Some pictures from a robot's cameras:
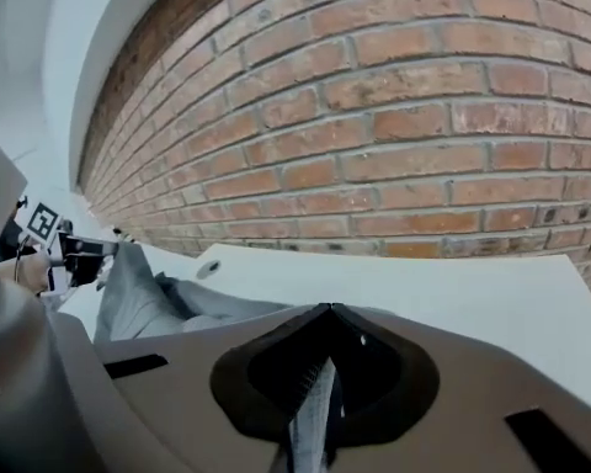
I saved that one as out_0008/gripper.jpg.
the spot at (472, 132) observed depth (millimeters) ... 165
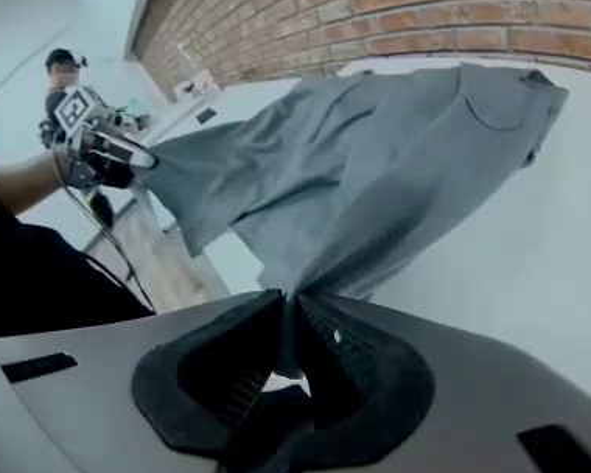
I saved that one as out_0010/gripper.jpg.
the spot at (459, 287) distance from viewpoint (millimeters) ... 181
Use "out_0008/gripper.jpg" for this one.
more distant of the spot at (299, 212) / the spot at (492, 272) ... spot at (299, 212)
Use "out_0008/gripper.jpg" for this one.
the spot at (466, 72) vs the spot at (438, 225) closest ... spot at (466, 72)
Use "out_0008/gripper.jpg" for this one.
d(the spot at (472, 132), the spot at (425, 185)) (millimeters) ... 110
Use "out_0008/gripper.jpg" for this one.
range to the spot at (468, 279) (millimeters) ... 189
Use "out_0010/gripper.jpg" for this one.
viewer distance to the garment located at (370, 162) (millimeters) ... 268
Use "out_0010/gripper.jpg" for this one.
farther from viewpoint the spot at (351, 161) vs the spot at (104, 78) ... spot at (104, 78)
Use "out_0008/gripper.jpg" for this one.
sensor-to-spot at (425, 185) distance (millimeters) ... 243
